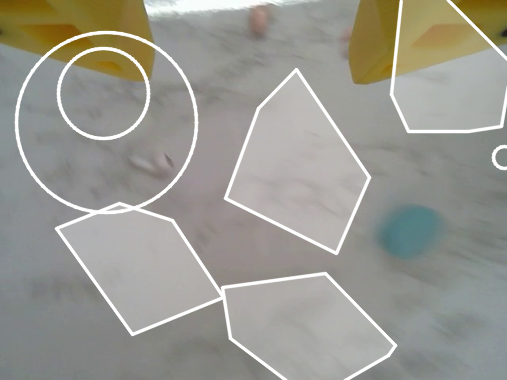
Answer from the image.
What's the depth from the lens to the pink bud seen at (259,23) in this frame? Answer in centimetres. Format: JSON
{"estimate_cm": 26.5}

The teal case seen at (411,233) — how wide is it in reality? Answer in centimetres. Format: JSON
{"estimate_cm": 5.2}

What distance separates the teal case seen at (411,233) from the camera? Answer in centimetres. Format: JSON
{"estimate_cm": 29.0}

